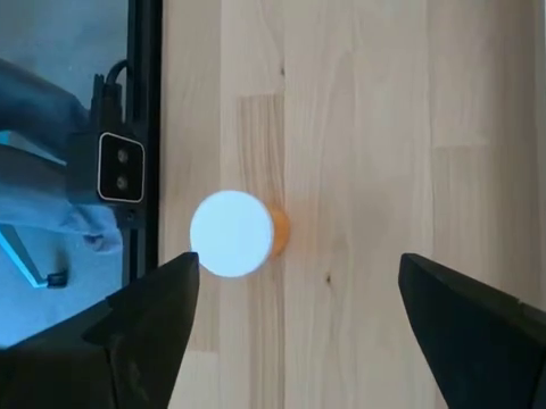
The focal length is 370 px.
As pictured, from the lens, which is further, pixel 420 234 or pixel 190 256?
pixel 420 234

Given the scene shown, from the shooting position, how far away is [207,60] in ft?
0.903

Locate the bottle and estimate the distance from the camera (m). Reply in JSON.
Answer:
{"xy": [238, 232], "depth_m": 0.194}

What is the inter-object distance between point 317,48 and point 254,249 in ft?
0.494

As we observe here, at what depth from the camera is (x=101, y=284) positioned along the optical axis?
1.196 m

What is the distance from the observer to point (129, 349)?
0.063 metres

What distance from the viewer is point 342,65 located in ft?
0.818

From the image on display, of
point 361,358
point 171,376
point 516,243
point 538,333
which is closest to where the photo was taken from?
point 538,333

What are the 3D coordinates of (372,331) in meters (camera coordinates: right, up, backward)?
(0.064, -0.082, -0.239)

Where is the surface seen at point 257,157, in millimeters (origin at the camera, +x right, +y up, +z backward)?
(-11, 34, -263)

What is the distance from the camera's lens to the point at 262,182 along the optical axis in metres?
0.261

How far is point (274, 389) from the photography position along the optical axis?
254 millimetres

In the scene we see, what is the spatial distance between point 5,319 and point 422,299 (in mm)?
1592

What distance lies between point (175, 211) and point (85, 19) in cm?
130.9

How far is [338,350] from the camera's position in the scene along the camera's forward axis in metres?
0.244

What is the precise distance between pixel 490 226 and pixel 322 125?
12.3cm

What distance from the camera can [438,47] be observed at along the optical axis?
235 millimetres

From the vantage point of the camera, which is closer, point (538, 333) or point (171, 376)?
point (538, 333)
